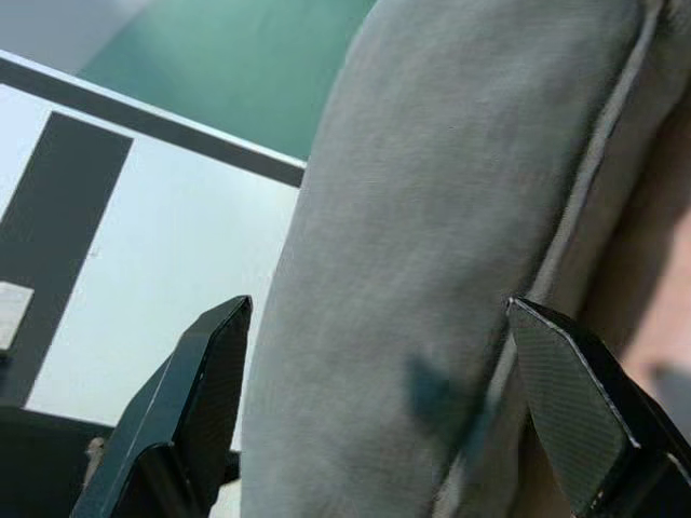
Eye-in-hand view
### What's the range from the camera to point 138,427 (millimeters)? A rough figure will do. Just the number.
68

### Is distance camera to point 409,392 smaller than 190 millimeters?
yes

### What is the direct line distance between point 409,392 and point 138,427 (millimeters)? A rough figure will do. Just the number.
97

